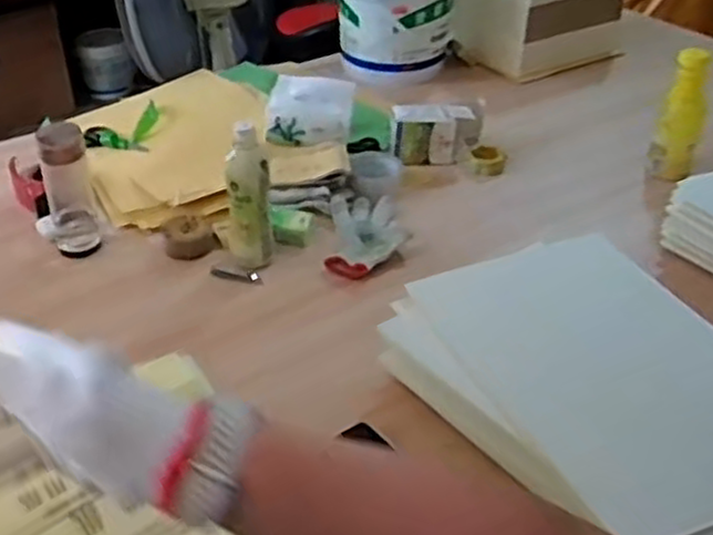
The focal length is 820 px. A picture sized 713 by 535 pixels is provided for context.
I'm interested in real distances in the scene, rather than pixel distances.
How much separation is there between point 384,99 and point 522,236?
0.458 metres

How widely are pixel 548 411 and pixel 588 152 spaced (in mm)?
870

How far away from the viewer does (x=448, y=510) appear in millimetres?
414

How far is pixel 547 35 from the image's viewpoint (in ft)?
6.313

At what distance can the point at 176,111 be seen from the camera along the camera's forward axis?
55.89 inches

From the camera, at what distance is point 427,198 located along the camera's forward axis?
1.418 meters

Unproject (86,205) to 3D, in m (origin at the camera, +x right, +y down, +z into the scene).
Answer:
(-0.389, -0.089, 1.145)

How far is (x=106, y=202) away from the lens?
4.156ft

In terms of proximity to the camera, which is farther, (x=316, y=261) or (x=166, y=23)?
(x=166, y=23)

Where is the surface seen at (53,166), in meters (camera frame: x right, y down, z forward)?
(-0.419, -0.139, 1.090)

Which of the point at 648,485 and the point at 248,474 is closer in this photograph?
the point at 248,474

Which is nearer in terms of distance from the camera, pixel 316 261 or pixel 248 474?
pixel 248 474

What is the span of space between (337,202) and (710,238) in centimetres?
50.7

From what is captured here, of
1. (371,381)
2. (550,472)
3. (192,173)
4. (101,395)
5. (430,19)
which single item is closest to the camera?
(101,395)

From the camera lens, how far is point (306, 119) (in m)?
1.328

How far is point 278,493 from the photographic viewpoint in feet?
1.337

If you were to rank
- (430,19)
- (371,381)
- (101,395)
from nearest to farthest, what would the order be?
(101,395), (371,381), (430,19)

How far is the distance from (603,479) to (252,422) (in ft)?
2.277

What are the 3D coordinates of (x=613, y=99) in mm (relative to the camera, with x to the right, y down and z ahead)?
(504, -338, 1692)

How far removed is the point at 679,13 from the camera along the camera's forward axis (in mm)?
2244

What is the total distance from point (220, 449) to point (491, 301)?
681mm

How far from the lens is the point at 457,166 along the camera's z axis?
1400 millimetres

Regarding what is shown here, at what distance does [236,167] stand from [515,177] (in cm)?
51.2
